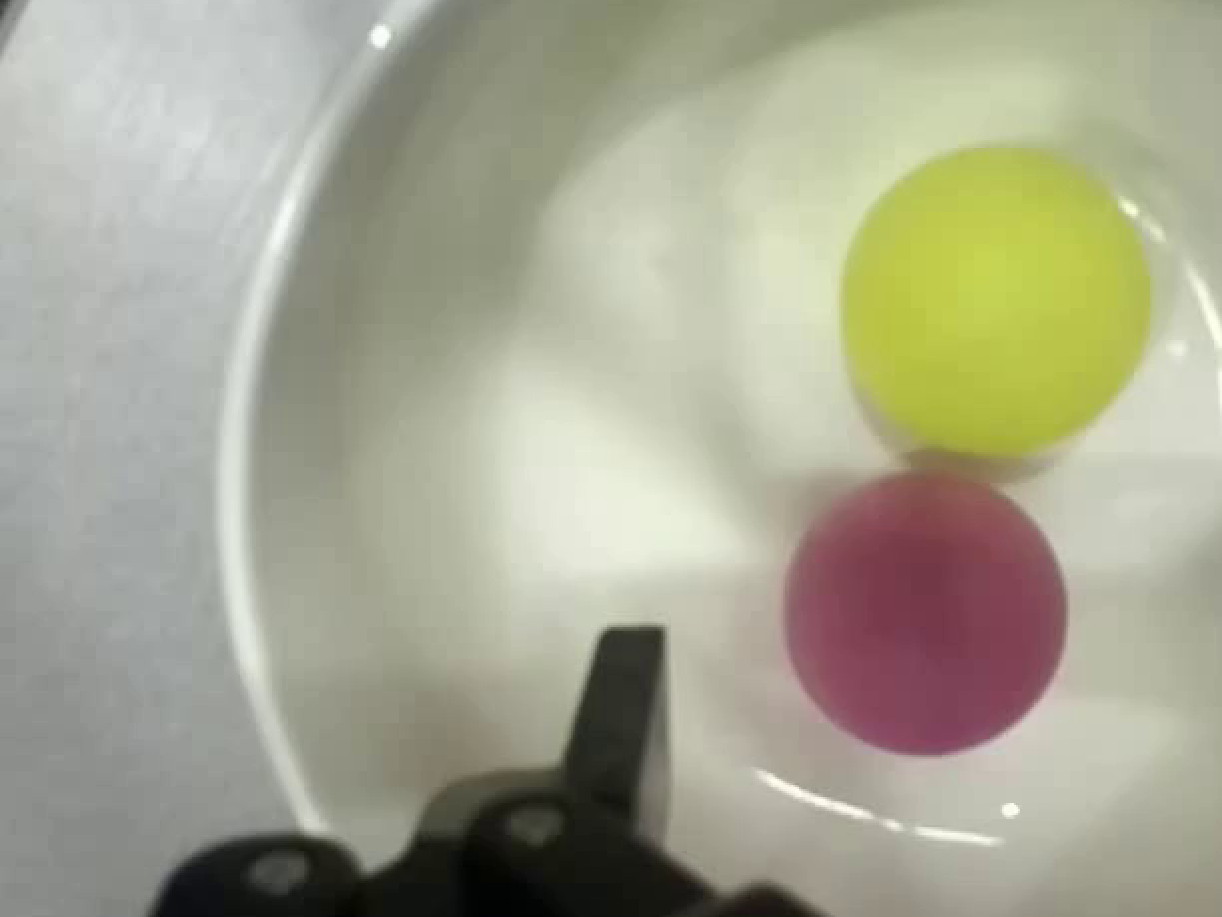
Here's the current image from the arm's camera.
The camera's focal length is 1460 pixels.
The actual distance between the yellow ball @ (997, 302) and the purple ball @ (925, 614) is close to 1.8 inches.
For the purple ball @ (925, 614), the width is 1.6 inches.
